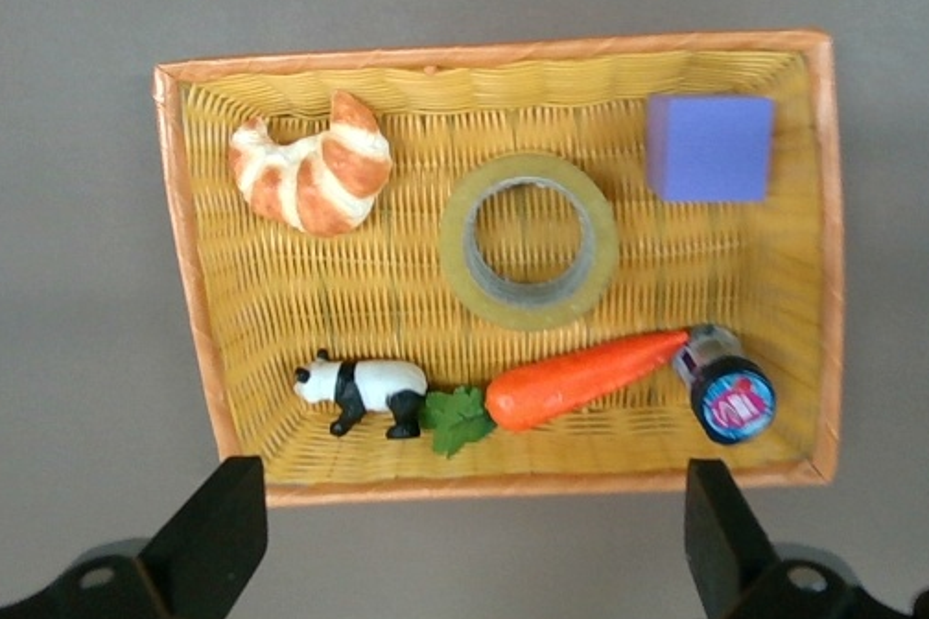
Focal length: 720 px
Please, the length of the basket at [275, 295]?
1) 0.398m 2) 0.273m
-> 1
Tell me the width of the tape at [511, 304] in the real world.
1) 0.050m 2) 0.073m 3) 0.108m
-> 3
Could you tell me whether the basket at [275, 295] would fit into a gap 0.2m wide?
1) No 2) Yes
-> 1
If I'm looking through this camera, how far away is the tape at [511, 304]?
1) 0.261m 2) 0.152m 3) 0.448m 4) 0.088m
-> 3
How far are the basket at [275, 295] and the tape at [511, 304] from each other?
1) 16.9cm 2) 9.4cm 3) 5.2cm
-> 1
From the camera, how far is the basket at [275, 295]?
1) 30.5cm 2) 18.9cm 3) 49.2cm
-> 3
